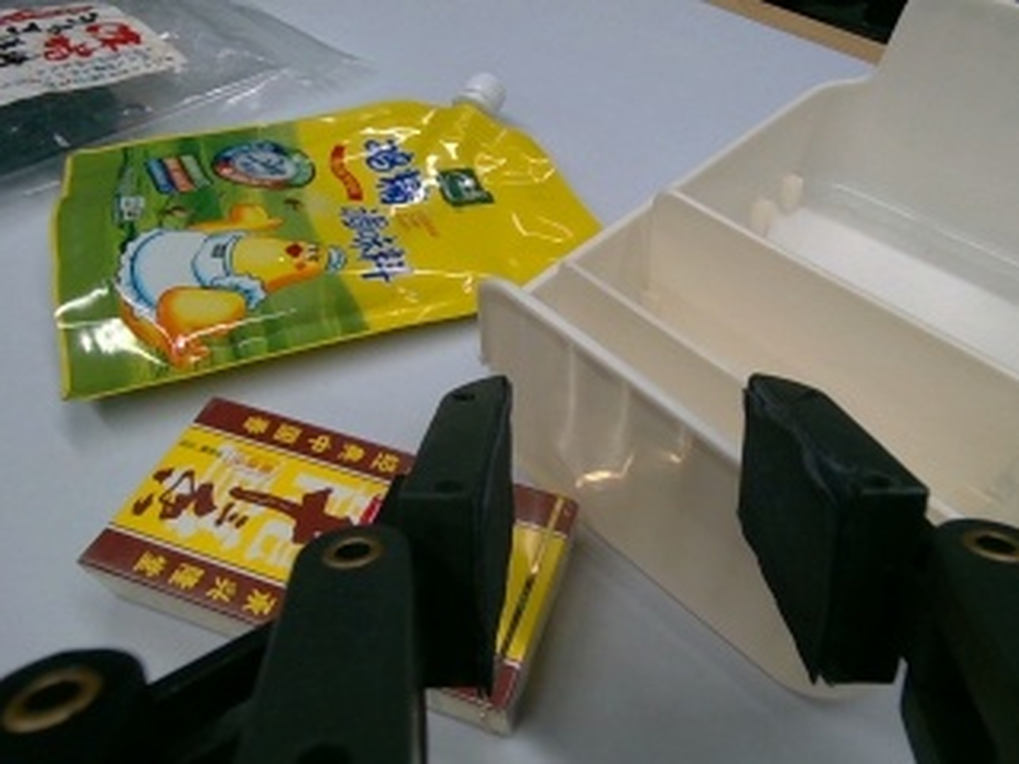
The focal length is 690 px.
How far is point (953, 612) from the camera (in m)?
0.063
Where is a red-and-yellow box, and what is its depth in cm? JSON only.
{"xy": [269, 526], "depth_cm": 18.7}
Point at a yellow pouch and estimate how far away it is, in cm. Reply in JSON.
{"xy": [291, 240], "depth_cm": 26.8}
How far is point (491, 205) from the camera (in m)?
0.300
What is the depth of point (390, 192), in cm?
30.6
